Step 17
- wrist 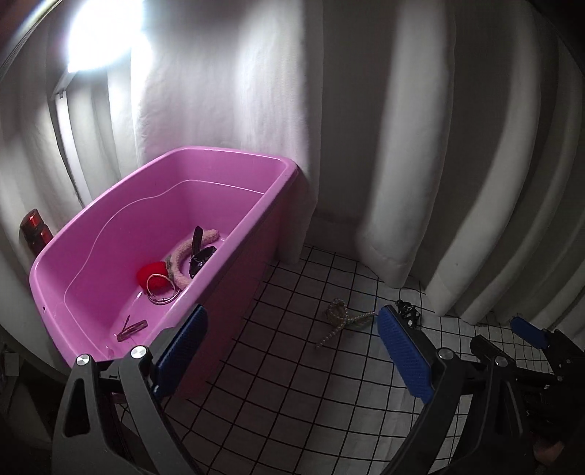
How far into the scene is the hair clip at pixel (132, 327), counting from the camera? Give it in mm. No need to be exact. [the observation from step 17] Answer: 280 millimetres.
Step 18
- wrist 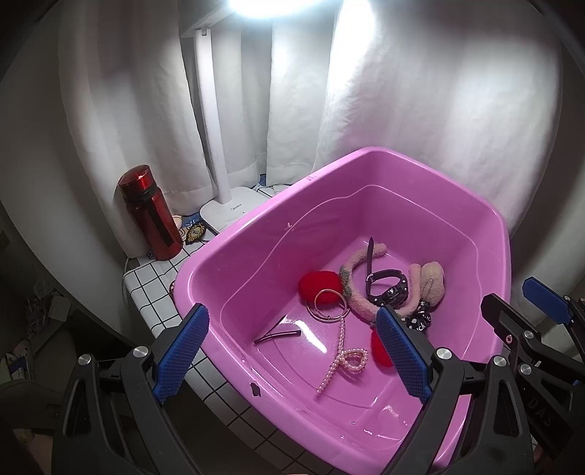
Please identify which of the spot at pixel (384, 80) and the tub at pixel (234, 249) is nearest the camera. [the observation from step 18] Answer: The tub at pixel (234, 249).
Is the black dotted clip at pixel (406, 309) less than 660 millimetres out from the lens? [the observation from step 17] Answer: Yes.
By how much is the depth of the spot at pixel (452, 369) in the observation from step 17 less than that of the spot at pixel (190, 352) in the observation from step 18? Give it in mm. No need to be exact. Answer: 33 millimetres.
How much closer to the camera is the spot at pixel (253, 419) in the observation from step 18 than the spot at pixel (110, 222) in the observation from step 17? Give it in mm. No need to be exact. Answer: 39 millimetres.
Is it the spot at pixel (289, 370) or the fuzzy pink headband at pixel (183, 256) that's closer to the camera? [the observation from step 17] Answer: The spot at pixel (289, 370).
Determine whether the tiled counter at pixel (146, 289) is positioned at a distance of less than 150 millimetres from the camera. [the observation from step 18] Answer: No.
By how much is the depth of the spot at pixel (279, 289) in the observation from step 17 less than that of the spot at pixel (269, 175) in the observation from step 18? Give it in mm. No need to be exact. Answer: 145 millimetres.
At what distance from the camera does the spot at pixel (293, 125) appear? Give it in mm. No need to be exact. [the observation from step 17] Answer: 264 millimetres.
